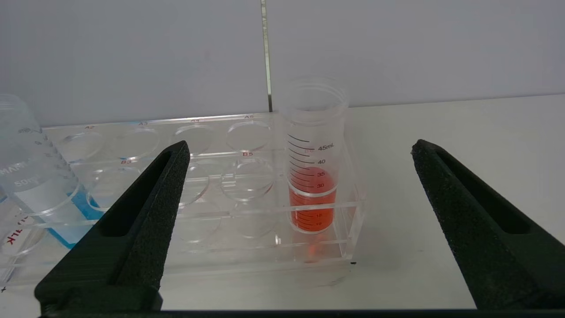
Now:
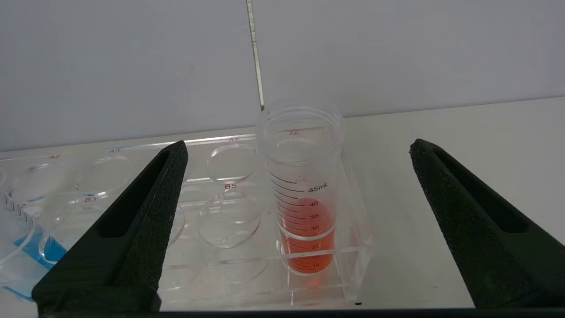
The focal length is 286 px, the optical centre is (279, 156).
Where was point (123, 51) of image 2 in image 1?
[153, 30]
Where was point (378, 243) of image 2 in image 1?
[375, 212]
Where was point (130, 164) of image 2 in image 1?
[154, 135]
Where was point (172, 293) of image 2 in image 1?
[193, 245]
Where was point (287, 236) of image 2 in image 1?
[295, 193]
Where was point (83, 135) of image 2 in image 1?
[111, 108]
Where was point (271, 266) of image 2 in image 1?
[279, 226]
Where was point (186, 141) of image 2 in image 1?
[205, 117]
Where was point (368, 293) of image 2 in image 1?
[363, 252]
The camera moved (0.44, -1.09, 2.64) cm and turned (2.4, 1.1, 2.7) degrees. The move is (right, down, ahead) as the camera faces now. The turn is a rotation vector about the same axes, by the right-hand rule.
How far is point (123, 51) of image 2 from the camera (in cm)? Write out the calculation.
Match in image 1: (153, 30)
Lens distortion: small
With the camera's turn undone = (153, 30) rotated by (-2.4, -1.1, -2.7) degrees = (143, 49)
Parallax in x = 143 − 123 = 20 px
Pixels from centre = 143 − 279 = -136 px
Depth = (focal length × move right − pixels from centre × move ahead) ÷ parallax = (286 × 0.44 − (-136) × 2.64) ÷ 20 = (125.84 − (-359.04)) ÷ 20 = 484.88 ÷ 20 = 24.2 cm
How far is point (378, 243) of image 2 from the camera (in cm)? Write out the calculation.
Match in image 1: (375, 212)
Lens distortion: small
With the camera's turn undone = (375, 212) rotated by (-2.4, -1.1, -2.7) degrees = (373, 220)
Parallax in y = 220 − 243 = -23 px
Pixels from centre = 220 − 156 = 64 px
Depth = (focal length × move down − pixels from centre × move ahead) ÷ parallax = (286 × (-1.09) − 64 × 2.64) ÷ (-23) = (-311.74 − 168.96) ÷ (-23) = -480.7 ÷ (-23) = 20.9 cm
